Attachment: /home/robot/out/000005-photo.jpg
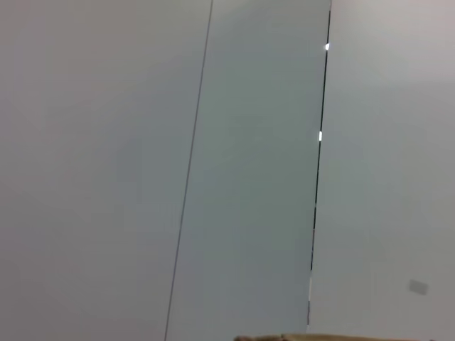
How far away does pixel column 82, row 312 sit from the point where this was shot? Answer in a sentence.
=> It's about 443 mm away.
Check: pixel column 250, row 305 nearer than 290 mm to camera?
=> No
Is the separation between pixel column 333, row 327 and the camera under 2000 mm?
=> Yes
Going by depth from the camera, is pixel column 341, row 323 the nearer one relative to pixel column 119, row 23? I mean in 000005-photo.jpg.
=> No
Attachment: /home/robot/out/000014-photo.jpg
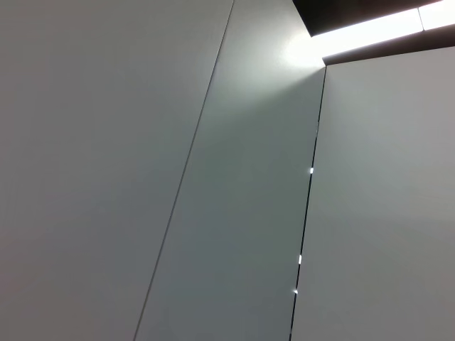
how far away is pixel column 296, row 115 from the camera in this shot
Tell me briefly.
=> Roughly 988 mm from the viewpoint.
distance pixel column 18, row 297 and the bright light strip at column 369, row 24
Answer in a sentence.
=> I get 2829 mm.
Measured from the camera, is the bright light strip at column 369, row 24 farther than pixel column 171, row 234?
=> Yes
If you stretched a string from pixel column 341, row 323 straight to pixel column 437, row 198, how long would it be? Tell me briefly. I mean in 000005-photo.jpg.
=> 290 mm
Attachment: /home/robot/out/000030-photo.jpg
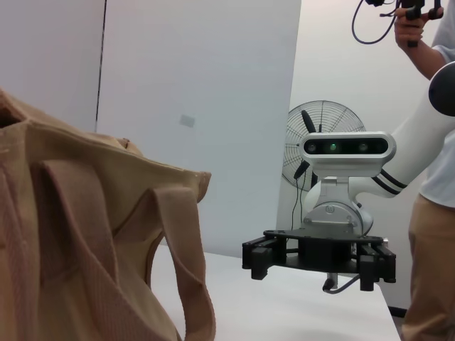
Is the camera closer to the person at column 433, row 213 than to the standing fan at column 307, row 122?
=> Yes
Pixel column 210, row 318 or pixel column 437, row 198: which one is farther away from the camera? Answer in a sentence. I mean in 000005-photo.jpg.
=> Pixel column 437, row 198 is the farther one.
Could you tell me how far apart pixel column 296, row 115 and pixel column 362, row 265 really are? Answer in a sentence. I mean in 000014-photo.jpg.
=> I get 358 mm.
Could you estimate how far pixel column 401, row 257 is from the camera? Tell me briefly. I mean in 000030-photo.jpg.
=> Maybe 2436 mm.
